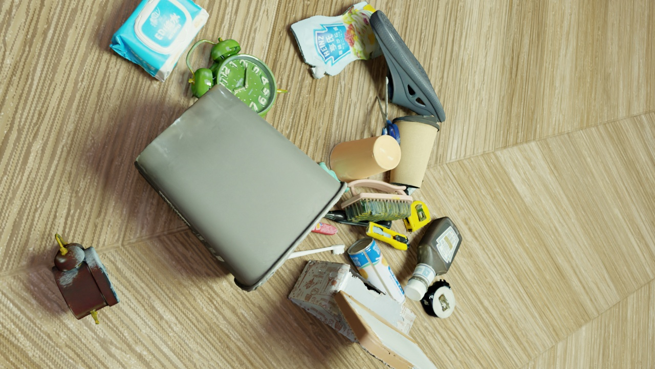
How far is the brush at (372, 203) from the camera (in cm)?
85.7
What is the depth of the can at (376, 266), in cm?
86.1
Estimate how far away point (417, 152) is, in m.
0.87
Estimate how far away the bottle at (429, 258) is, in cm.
91.3
